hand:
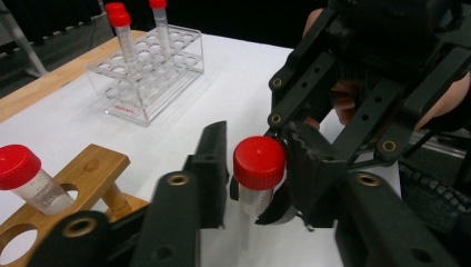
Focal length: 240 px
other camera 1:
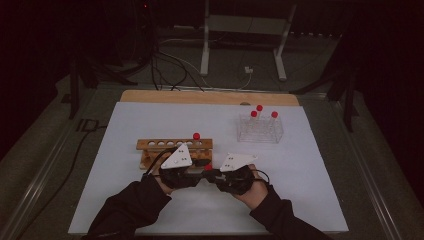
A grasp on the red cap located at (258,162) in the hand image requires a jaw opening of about 2 cm.
